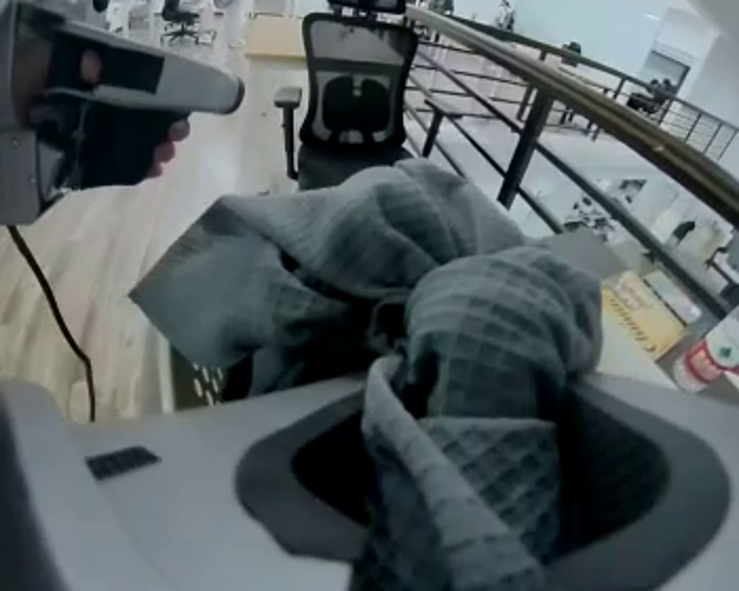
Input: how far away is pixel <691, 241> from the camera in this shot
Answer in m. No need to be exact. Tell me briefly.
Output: The distance from the camera to pixel <691, 241> is 4.68 m.
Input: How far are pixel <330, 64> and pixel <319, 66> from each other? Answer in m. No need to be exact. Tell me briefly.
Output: The 3D distance between pixel <330, 64> and pixel <319, 66> comes to 0.05 m.
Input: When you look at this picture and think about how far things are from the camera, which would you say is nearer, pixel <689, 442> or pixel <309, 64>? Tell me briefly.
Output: Weighing pixel <689, 442> against pixel <309, 64> for camera distance, the nearer is pixel <689, 442>.
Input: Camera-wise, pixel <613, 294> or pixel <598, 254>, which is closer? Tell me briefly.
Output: Of the two, pixel <613, 294> and pixel <598, 254>, the one nearest the camera is pixel <613, 294>.
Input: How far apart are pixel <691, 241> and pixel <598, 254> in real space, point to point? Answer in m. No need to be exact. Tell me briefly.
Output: The straight-line distance between pixel <691, 241> and pixel <598, 254> is 7.78 m.
